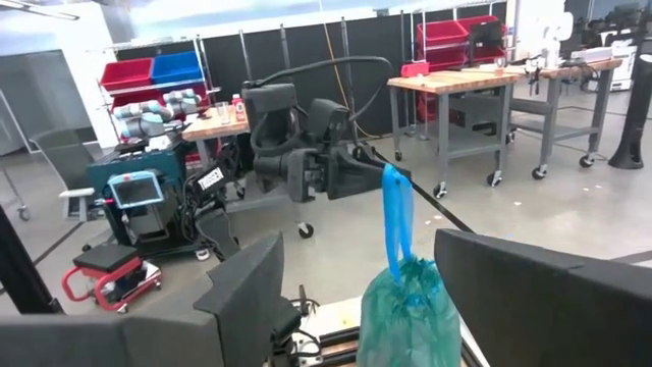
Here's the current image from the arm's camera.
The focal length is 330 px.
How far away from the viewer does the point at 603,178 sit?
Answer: Roughly 314 cm
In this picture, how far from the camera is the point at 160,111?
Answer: Roughly 236 cm
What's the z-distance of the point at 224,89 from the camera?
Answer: Roughly 468 cm
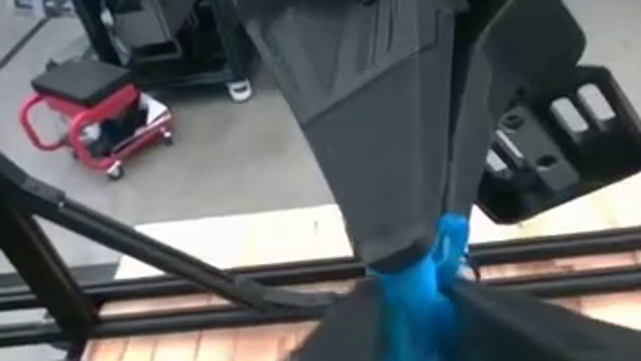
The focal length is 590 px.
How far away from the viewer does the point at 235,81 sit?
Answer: Roughly 255 cm
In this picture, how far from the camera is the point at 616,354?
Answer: Roughly 6 cm
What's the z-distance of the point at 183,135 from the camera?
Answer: Roughly 241 cm
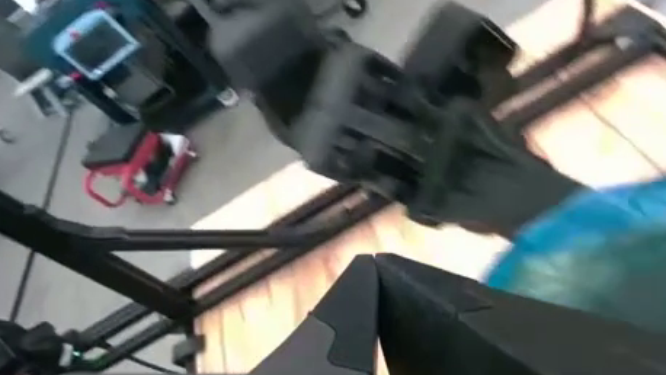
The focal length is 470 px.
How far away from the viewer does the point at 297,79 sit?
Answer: Roughly 27 cm
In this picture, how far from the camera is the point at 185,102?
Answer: Roughly 256 cm
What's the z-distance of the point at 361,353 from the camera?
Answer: Roughly 6 cm
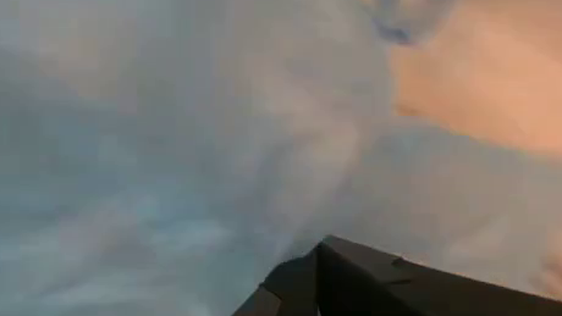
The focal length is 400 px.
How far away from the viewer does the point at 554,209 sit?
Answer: Roughly 28 cm
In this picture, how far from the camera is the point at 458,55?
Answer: Roughly 33 cm
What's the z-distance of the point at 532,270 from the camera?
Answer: Roughly 29 cm
